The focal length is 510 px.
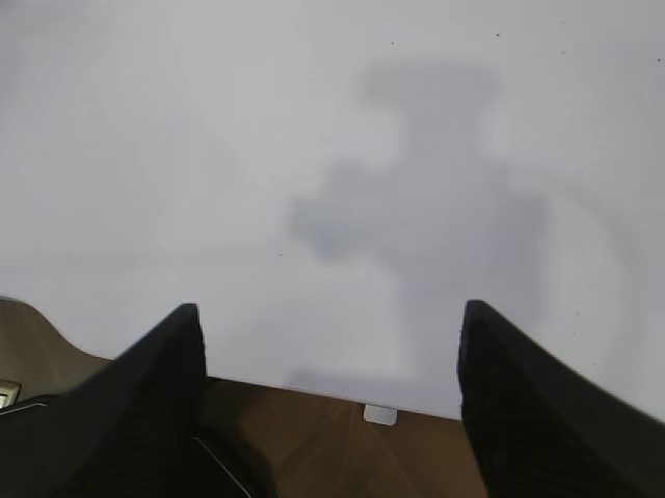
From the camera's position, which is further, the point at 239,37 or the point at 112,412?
the point at 239,37

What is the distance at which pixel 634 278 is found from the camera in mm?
345

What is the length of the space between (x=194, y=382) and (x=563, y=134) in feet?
1.158

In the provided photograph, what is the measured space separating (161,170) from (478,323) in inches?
11.93

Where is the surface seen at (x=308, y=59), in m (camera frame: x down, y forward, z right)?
(-0.132, 0.397, -0.021)

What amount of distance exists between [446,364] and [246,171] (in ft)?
0.618

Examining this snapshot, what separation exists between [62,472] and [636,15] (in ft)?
1.650

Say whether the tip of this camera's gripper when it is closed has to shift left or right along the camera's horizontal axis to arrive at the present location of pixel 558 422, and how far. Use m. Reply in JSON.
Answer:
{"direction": "right", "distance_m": 0.033}

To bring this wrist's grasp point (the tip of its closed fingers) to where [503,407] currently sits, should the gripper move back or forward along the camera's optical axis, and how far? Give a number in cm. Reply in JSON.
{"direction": "back", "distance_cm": 2.5}

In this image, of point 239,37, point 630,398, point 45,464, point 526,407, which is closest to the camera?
point 45,464

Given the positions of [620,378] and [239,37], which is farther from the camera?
[239,37]

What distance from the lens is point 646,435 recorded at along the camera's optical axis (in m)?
0.069

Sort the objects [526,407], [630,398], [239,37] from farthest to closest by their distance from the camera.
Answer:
[239,37], [630,398], [526,407]

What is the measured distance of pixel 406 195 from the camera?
1.184ft

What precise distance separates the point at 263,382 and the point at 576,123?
29.3 centimetres

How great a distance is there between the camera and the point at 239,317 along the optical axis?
329 millimetres

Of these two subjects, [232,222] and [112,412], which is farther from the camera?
[232,222]

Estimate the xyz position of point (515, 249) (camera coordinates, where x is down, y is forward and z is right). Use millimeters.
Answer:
(13, 350, 124)

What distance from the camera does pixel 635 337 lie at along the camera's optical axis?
13.08 inches

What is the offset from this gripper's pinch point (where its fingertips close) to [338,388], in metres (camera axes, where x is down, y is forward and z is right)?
(0.073, 0.196, 0.003)

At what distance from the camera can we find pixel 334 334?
1.073 ft

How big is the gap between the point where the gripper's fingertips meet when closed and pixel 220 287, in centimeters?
22.7

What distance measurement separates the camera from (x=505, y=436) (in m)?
0.096

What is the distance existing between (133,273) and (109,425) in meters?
0.282

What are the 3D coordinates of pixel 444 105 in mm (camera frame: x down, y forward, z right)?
(-95, 387, 83)

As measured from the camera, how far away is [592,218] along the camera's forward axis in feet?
1.180

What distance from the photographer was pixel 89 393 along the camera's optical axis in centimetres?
8.2
